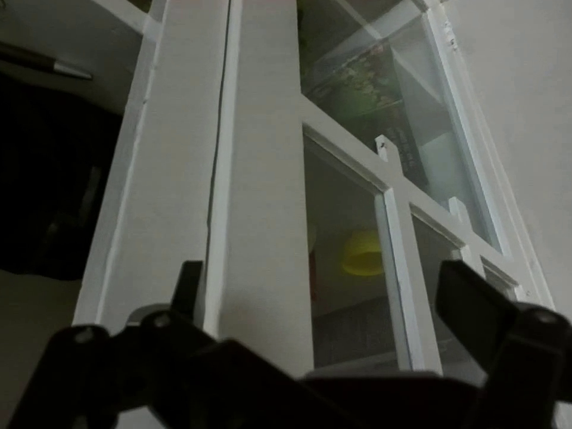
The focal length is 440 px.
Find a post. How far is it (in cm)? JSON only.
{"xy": [172, 149], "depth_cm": 21.0}
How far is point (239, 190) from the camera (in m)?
0.22
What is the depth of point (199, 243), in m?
0.20
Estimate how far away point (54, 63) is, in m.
0.29
